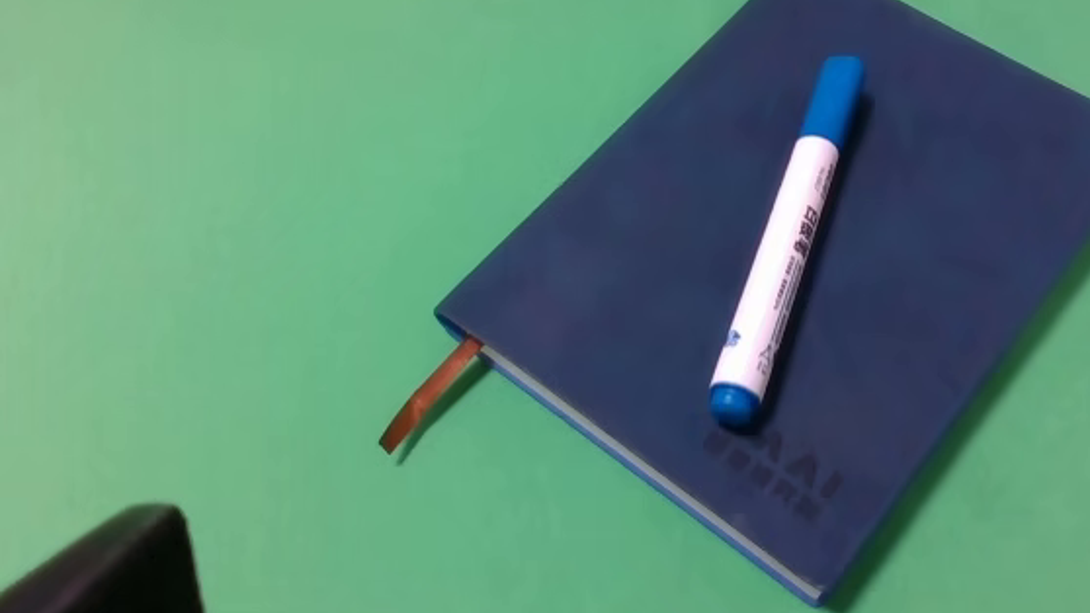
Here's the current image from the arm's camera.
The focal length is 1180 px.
What's the pen's width? About 1.7 centimetres.
From the pen at (790, 237), how far is the notebook at (940, 241)? The distance is about 5.7 centimetres.
